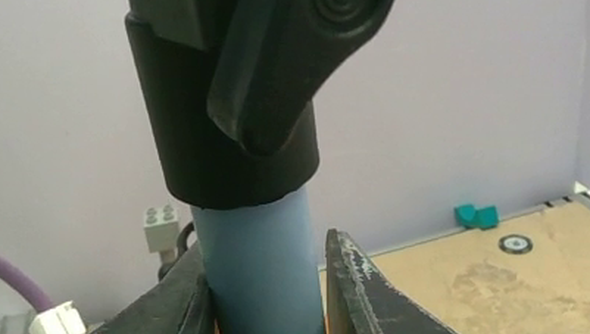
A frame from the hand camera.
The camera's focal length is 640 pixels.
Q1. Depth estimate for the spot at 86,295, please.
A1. 0.777 m

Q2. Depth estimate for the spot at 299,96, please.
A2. 0.080 m

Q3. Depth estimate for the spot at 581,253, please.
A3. 0.751 m

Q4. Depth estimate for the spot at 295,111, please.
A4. 0.081 m

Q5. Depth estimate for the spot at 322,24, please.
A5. 0.077 m

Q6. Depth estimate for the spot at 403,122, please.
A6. 0.814 m

